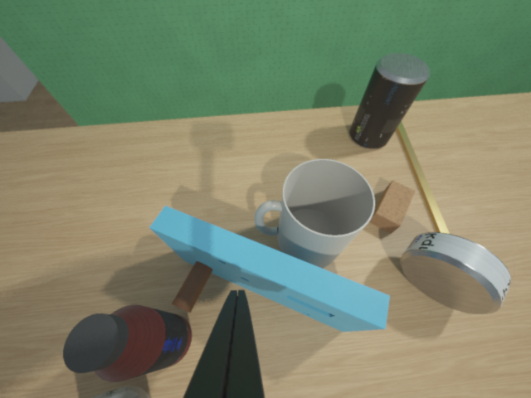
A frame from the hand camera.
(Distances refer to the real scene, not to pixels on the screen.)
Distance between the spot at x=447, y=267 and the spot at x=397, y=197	111 mm
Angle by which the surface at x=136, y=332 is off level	66°
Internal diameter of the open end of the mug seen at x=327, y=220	80 mm
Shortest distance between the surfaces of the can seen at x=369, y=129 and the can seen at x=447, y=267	166 mm
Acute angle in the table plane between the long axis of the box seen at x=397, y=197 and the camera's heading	34°
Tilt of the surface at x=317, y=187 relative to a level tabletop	90°
